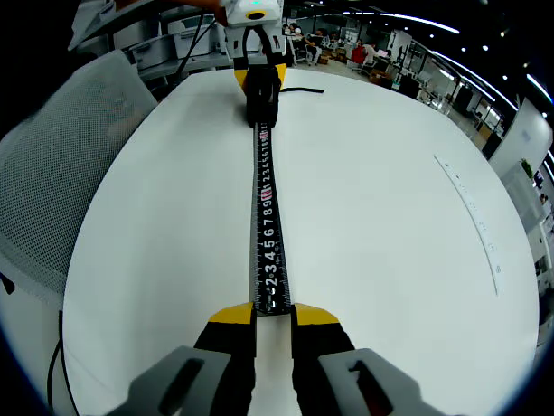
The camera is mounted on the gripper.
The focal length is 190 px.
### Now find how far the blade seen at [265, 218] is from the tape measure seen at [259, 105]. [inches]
About 6.4 inches.

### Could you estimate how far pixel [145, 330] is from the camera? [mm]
About 99 millimetres.

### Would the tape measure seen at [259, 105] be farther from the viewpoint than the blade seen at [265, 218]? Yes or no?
Yes.

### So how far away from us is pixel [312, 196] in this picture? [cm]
About 18.6 centimetres.

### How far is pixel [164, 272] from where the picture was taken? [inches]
About 5.1 inches.

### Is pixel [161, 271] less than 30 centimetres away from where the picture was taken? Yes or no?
Yes.

